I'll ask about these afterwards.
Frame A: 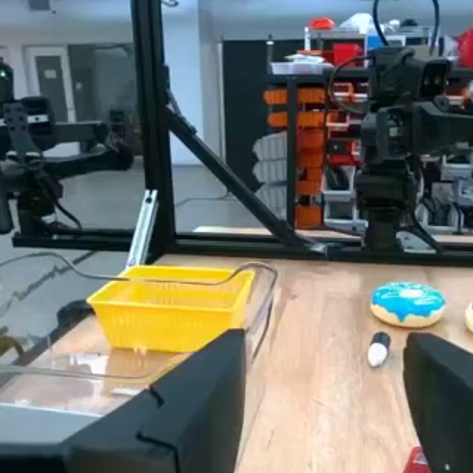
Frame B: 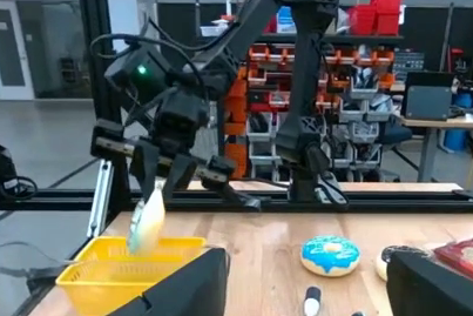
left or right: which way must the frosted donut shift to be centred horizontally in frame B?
Left
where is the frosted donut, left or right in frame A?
Right
